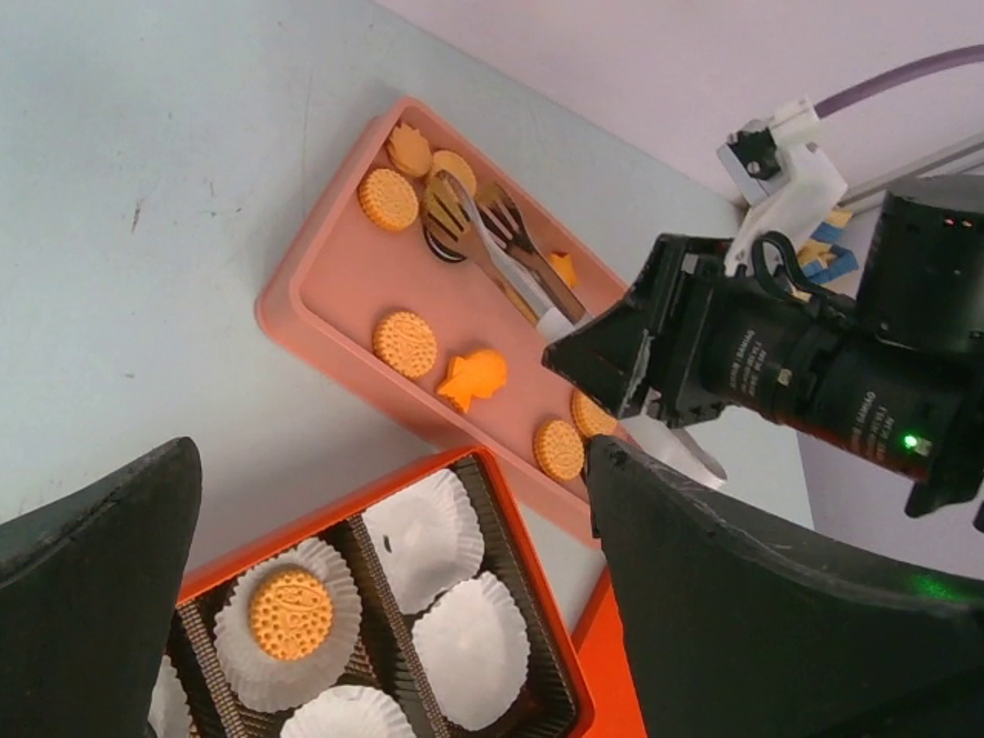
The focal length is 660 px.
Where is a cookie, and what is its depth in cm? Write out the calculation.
Pixel: (289, 611)
Edges: (272, 575), (308, 654)
Size in the image = √((308 − 272)² + (654 − 575)²) = 87 px
True size ≈ 5.0 cm
Depth = focal length × true size ÷ size in the image = 660 × 5.0 ÷ 87 = 37.9 cm
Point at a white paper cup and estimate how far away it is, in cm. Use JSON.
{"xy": [272, 683], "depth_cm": 36.2}
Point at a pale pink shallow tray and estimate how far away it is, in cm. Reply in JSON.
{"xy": [357, 272], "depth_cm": 46.3}
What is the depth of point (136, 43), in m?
0.43
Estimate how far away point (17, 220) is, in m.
0.36
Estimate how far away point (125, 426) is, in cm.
36.4
